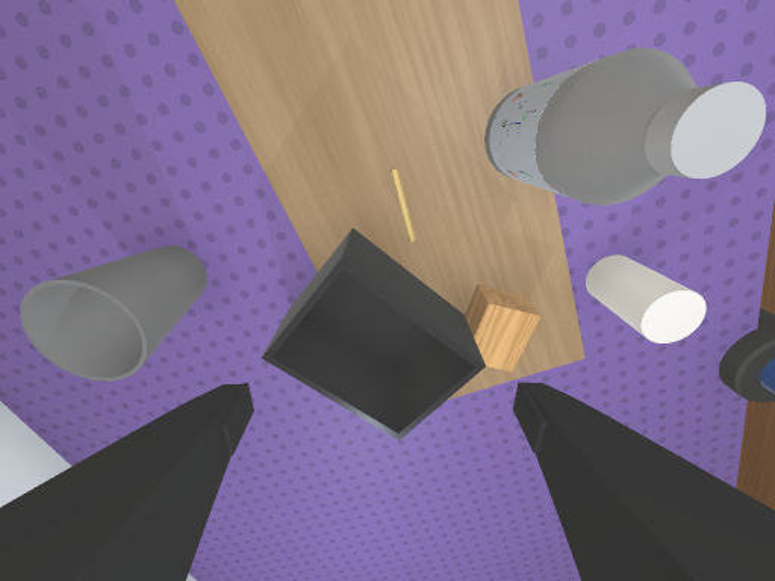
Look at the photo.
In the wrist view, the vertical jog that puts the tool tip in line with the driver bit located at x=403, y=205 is 2.2 centimetres up.
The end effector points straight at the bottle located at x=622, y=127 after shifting 9.7 centimetres right and 7.8 centimetres up.
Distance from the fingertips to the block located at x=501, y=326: 21.8 centimetres.
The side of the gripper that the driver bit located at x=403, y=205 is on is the right.
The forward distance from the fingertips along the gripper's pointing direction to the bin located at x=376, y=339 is 21.5 centimetres.
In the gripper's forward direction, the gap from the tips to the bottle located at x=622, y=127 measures 6.8 centimetres.
